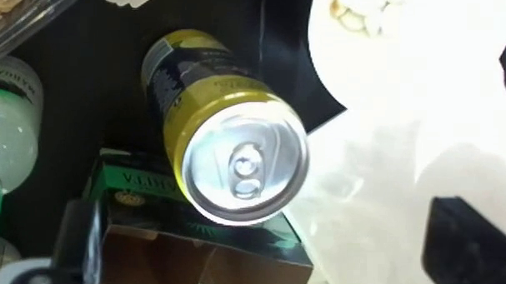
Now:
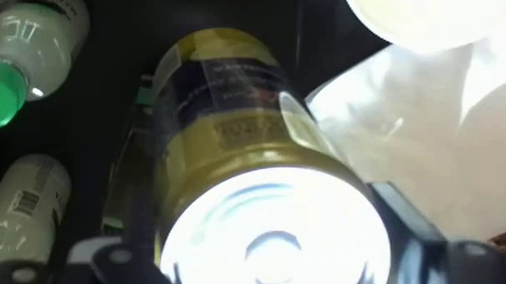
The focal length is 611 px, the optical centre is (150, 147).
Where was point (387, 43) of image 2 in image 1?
[343, 108]
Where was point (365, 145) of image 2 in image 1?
[326, 208]
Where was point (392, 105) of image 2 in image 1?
[352, 167]
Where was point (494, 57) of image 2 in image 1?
[445, 117]
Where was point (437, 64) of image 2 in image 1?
[393, 126]
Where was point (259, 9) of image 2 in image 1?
hidden
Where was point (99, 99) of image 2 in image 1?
[53, 174]
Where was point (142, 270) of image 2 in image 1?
on the gripper
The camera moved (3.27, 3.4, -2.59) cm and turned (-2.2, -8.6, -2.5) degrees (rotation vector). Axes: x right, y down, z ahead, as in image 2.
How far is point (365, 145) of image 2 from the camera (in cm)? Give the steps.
Same point in image 1: (326, 208)
Lens distortion: small
Corrected for the turn = (326, 208) rotated by (2.2, 8.6, 2.5) degrees = (427, 197)
Parallax in x = 427 - 365 = 62 px
Pixels from centre = 427 - 150 = 277 px
Depth = (focal length × move right - pixels from centre × move ahead) / parallax = (611 × 3.27 - 277 × (-2.59)) / 62 = (1997.97 - (-717.43)) / 62 = 2715.4 / 62 = 43.8 cm
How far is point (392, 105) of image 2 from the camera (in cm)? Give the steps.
Same point in image 1: (352, 167)
Lens distortion: small
Corrected for the turn = (352, 167) rotated by (2.2, 8.6, 2.5) degrees = (459, 155)
Parallax in x = 459 - 392 = 67 px
Pixels from centre = 459 - 150 = 309 px
Depth = (focal length × move right - pixels from centre × move ahead) / parallax = (611 × 3.27 - 309 × (-2.59)) / 67 = (1997.97 - (-800.31)) / 67 = 2798.28 / 67 = 41.8 cm
